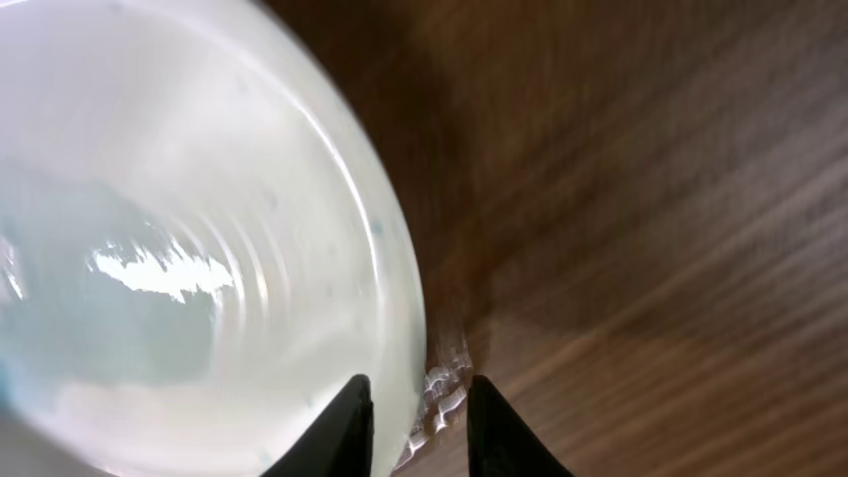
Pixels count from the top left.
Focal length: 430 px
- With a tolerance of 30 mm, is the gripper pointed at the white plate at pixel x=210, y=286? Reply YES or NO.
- NO.
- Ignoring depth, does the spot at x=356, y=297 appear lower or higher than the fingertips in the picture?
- The spot at x=356, y=297 is higher in the picture.
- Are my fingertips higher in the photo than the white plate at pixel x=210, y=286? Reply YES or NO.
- NO.
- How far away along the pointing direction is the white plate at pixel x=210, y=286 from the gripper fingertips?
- Around 1.2 in to go.
